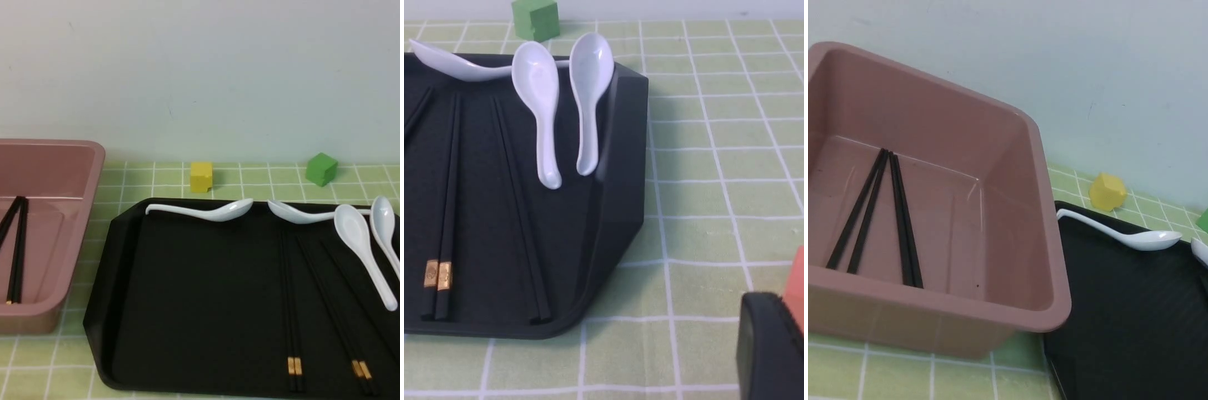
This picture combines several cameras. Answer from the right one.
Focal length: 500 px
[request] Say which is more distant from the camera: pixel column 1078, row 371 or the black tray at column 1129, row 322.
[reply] The black tray at column 1129, row 322.
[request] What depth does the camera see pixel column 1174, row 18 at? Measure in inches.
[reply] 22.5 inches.
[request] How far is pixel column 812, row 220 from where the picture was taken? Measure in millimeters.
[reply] 440 millimeters.
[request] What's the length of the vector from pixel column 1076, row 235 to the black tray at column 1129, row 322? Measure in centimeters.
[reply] 12.0 centimeters.
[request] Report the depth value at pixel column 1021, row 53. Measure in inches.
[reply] 23.2 inches.
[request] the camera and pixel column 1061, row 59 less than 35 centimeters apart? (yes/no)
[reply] No.
